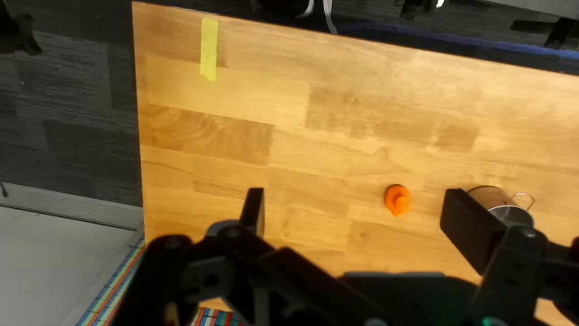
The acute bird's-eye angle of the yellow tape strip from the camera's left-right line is 81 degrees.
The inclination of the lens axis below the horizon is 65 degrees.
